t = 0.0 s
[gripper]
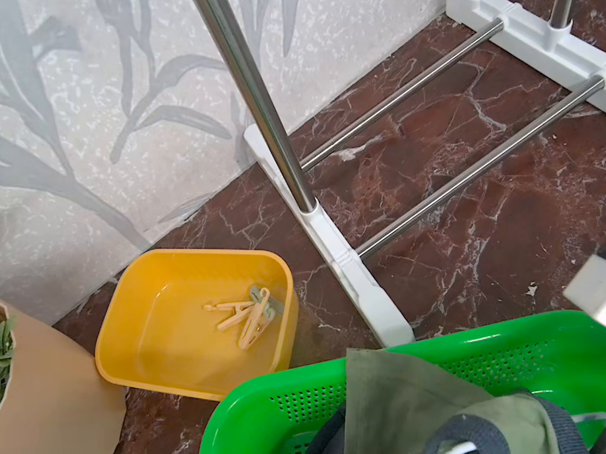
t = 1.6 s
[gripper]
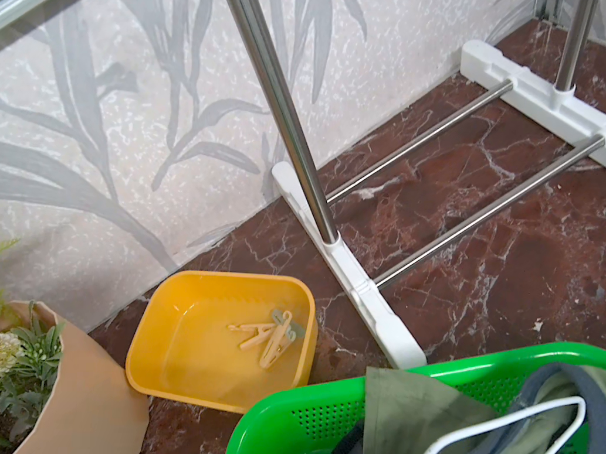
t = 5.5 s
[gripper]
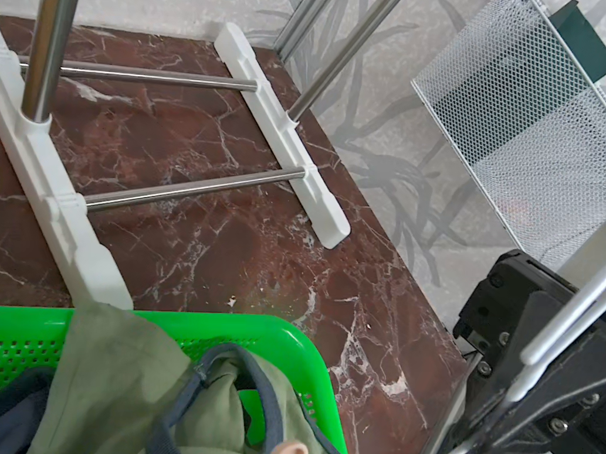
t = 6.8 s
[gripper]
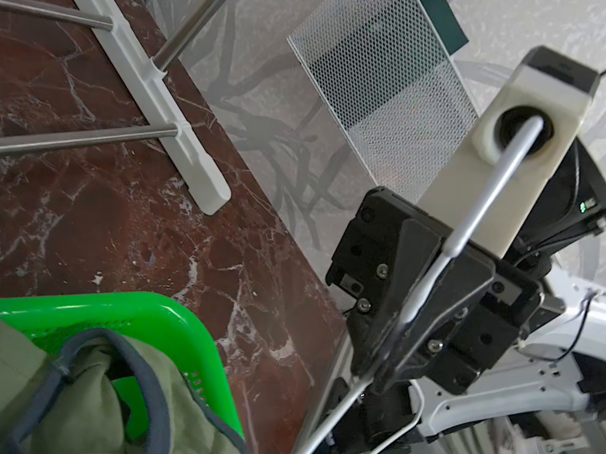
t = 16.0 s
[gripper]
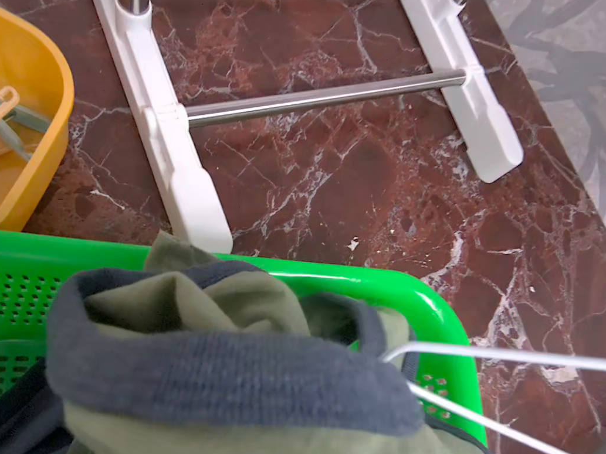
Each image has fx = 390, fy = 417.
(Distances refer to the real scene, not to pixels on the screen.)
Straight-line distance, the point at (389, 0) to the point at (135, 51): 35.6 cm.
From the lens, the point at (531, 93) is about 60.2 cm away.
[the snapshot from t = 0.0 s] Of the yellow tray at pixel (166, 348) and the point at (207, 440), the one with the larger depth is the yellow tray at pixel (166, 348).
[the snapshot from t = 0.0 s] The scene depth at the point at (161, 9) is 48.0 cm.
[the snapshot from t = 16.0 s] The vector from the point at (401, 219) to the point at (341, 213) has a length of 7.3 cm.
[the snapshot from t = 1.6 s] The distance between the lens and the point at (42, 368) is 38.5 cm.
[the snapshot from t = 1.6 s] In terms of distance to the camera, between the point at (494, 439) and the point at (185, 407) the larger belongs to the point at (185, 407).
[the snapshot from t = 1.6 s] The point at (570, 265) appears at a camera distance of 47.0 cm.
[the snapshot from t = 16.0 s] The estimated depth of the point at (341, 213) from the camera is 39.8 cm.
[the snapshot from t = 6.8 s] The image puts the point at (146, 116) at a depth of 58.9 cm.
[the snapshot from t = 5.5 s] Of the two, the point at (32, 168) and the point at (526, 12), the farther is the point at (526, 12).
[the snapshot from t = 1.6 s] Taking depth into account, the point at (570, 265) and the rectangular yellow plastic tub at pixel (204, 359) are 47.7 cm apart.
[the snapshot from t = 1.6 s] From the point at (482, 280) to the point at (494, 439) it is 25.2 cm.
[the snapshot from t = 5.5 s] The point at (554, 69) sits 56.3 cm from the camera.
